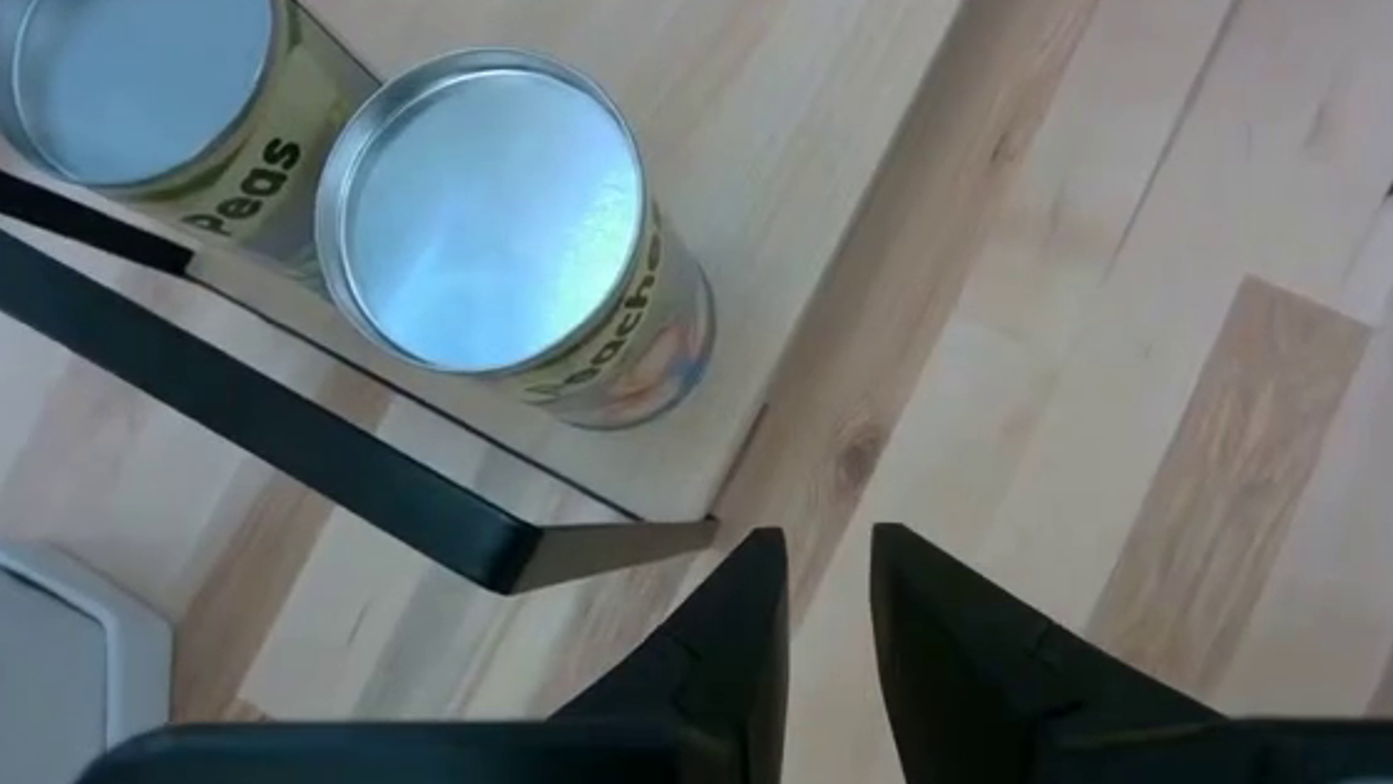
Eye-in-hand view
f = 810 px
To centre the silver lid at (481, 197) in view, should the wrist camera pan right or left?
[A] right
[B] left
B
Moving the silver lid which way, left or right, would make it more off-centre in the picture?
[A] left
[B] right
A
